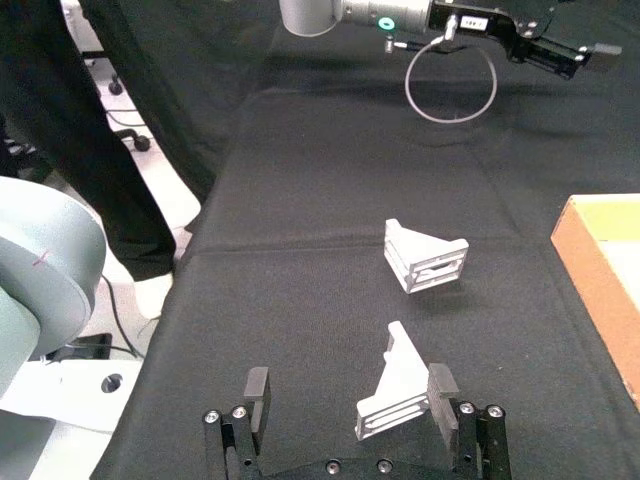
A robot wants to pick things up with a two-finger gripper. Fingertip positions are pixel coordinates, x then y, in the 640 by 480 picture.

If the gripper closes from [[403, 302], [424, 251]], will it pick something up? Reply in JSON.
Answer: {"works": true}

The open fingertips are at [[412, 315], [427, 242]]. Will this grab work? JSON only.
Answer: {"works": true}

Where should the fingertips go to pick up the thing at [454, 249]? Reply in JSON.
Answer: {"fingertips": [[363, 261], [478, 281]]}

